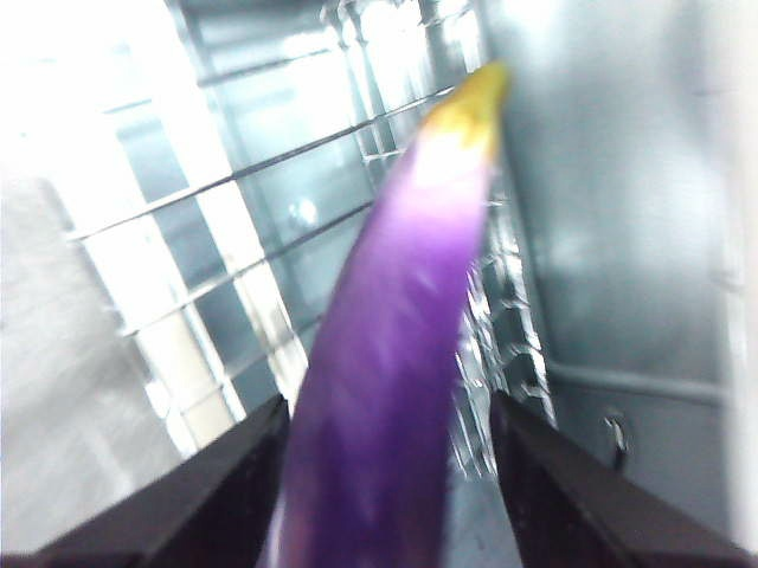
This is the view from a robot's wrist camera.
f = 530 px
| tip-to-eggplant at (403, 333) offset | Right: 0.002 meters, up: 0.023 meters and back: 0.006 meters |
